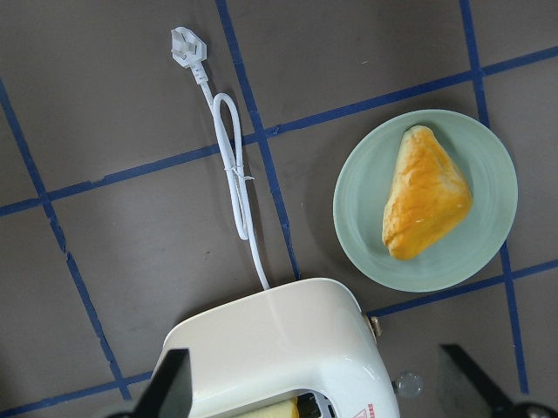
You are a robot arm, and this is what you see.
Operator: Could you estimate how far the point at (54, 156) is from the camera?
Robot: 42.7 cm
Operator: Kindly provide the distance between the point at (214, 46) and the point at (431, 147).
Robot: 24.2 cm
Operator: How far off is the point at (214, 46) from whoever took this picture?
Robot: 40.9 cm
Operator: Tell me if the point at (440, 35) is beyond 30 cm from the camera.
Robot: yes
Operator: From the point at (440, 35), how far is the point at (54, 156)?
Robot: 42.5 cm
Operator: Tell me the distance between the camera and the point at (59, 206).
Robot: 44.0 cm
